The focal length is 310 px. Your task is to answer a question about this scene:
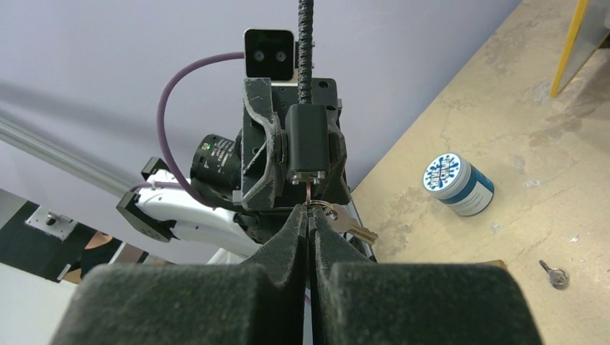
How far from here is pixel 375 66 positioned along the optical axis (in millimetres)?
646

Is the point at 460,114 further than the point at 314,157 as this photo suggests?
Yes

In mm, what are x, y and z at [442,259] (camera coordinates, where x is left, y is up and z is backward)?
(-182, -114, -431)

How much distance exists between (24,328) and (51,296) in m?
0.206

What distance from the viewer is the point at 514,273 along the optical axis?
0.343 m

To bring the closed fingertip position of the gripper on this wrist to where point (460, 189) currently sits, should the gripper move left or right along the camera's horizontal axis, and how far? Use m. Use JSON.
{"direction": "right", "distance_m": 0.192}

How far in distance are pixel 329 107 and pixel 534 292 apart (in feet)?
0.949

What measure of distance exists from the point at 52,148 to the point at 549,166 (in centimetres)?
89.4

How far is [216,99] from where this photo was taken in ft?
2.137

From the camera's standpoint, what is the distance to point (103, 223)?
0.951 m

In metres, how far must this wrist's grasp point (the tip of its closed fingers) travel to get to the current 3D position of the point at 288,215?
0.191

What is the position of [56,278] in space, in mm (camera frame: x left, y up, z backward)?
(813, -323, -986)

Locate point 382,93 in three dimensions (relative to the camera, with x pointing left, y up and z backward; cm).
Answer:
(-15.4, 18.1, -67.5)

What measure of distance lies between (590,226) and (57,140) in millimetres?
923

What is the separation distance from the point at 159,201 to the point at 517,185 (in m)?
0.470

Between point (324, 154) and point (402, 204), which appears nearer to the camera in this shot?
point (324, 154)

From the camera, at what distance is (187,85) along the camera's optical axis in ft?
2.080

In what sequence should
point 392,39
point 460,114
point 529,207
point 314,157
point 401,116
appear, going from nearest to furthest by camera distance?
point 314,157
point 529,207
point 460,114
point 392,39
point 401,116

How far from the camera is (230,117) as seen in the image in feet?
2.203

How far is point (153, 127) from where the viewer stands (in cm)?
67.5

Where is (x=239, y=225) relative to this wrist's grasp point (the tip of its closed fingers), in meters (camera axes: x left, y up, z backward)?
(0.084, -0.042, -0.227)

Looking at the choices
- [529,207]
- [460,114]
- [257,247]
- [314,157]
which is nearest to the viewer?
[314,157]

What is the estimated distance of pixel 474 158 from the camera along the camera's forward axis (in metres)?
0.479

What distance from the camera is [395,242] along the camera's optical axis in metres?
0.529

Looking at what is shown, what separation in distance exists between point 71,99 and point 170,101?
0.653 ft

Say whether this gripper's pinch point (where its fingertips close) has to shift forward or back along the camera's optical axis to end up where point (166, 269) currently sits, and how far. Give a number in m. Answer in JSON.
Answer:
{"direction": "back", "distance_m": 0.115}

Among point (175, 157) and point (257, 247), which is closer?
point (257, 247)
